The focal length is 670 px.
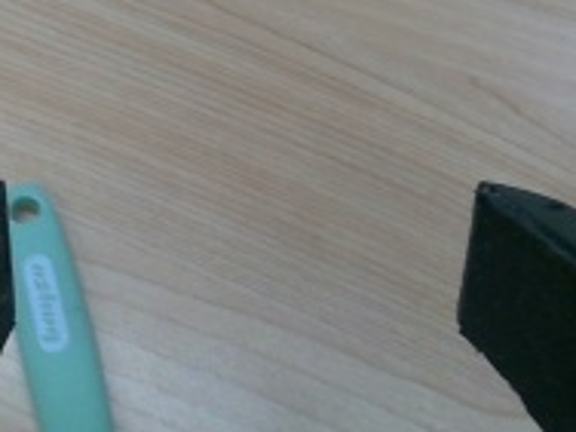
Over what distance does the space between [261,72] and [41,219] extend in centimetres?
8.2

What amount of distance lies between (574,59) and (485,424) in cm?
12.4

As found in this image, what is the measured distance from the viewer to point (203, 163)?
0.609 ft

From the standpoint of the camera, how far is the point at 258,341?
0.17 meters

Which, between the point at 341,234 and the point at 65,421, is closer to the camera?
the point at 65,421

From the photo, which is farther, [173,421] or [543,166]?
[543,166]

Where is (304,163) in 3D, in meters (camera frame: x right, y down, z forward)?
(0.004, -0.015, 0.192)

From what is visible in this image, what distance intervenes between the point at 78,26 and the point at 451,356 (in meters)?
0.14

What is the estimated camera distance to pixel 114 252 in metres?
0.17

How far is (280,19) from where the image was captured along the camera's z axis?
21.4cm

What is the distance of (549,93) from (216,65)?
0.10 m

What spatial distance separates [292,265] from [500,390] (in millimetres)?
58

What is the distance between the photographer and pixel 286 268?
177 millimetres

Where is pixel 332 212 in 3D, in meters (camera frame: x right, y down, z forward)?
(0.011, -0.001, 0.187)

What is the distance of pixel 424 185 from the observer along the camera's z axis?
7.74 inches

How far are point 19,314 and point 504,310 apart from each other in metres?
0.11

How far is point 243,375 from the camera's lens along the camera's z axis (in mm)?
163

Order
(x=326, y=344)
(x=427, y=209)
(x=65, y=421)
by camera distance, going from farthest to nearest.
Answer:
(x=427, y=209)
(x=326, y=344)
(x=65, y=421)

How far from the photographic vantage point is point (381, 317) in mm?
177

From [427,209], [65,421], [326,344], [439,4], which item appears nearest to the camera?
[65,421]

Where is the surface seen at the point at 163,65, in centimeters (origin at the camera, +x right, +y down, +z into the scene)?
(-3.8, -4.6, 19.8)

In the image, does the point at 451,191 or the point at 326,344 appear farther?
the point at 451,191

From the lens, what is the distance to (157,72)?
19.6 centimetres
